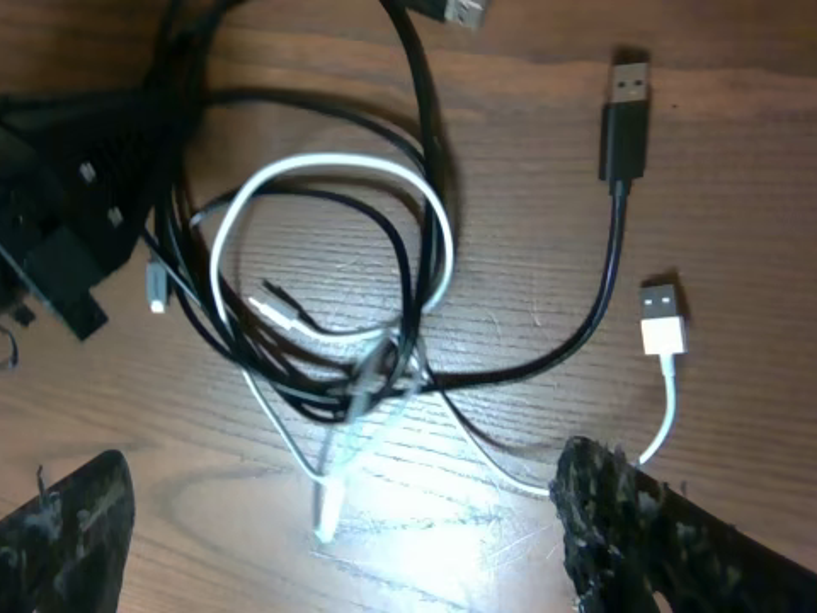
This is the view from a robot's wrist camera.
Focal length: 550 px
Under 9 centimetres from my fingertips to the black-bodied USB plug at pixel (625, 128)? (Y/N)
N
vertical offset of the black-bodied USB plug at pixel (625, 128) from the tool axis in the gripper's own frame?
up 4.7 centimetres
